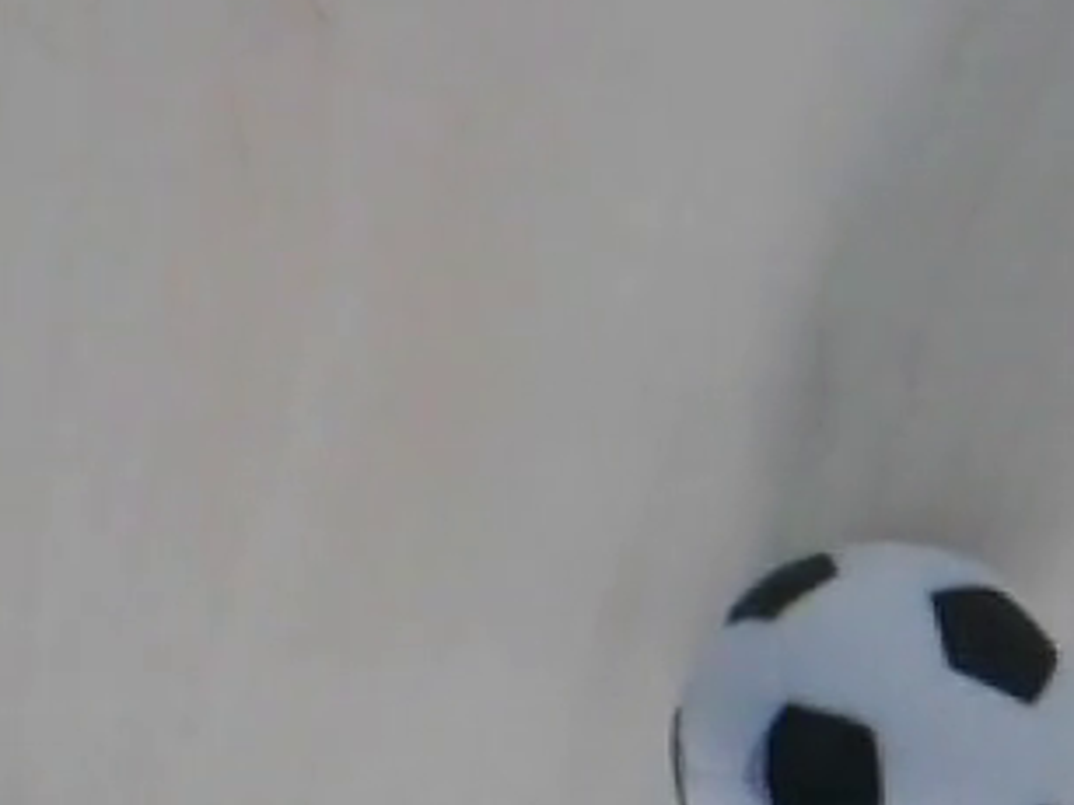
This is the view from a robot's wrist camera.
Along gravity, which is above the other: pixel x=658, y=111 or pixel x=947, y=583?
It's pixel x=947, y=583.
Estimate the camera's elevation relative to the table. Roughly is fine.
The camera is at 15 centimetres.
